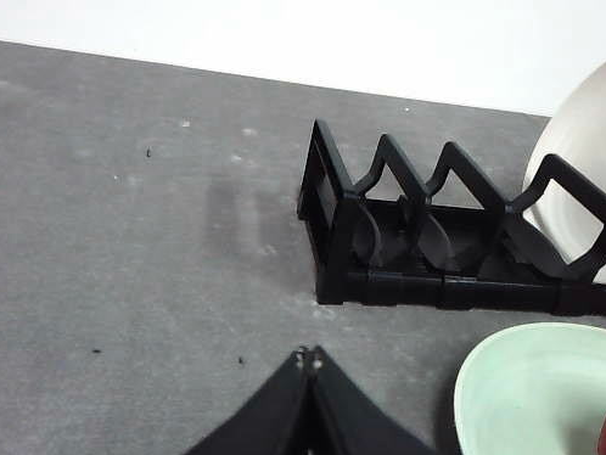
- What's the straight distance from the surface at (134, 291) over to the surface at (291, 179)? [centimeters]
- 20.6 centimeters
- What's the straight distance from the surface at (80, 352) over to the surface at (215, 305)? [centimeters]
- 7.9 centimeters
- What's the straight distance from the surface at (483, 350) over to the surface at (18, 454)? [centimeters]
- 22.7 centimeters
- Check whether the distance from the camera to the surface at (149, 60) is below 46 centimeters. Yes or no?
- no
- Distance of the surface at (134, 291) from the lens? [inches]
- 12.9 inches
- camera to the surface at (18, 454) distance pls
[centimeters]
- 22.7 centimeters
